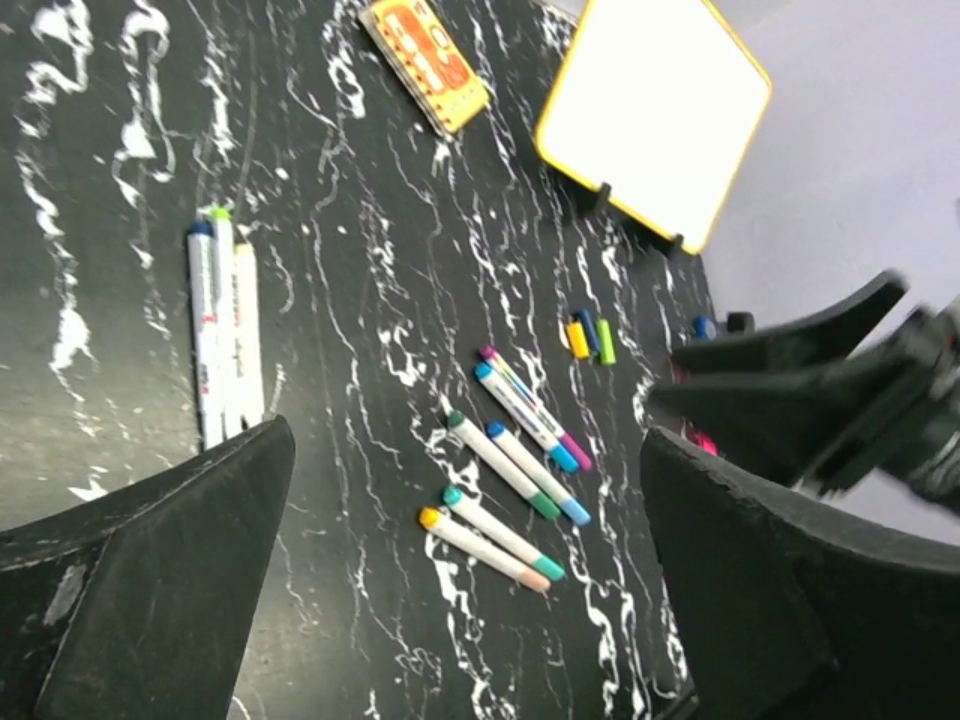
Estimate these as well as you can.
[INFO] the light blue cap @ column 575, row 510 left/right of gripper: Right.
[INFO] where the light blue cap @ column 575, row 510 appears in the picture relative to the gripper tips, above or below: Below.
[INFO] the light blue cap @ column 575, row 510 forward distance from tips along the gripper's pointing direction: 13.0 cm.
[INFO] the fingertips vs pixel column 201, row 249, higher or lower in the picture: Lower.
